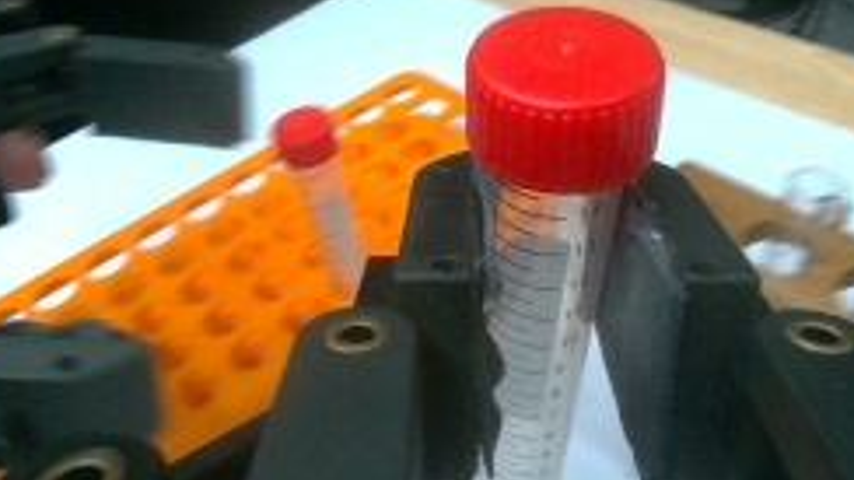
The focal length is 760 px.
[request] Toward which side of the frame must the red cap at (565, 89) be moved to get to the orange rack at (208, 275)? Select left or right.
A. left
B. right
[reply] A.
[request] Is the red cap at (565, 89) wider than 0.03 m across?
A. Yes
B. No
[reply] B.
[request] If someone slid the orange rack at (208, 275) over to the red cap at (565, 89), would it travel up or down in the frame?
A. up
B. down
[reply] A.
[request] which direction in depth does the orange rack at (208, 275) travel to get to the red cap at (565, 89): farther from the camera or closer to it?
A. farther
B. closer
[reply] B.
